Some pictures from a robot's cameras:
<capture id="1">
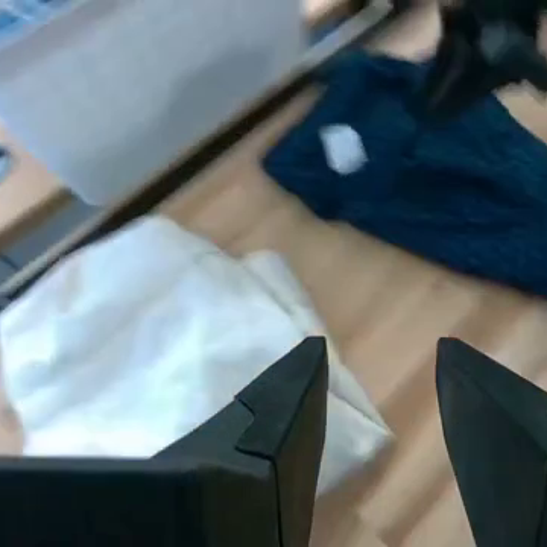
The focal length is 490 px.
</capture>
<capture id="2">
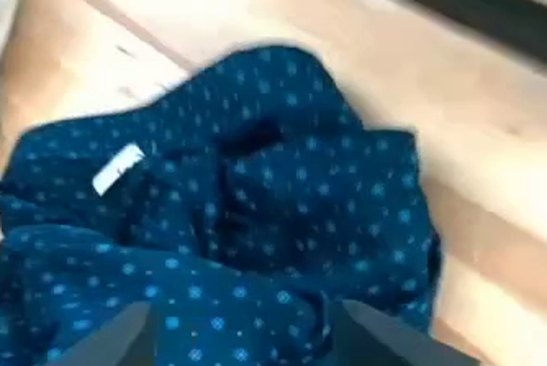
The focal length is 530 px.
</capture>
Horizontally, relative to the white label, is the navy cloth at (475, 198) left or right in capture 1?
right
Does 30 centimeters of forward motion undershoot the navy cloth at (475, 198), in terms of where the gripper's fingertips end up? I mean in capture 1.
yes
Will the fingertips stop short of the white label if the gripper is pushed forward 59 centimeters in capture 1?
no
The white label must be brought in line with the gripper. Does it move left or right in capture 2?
right
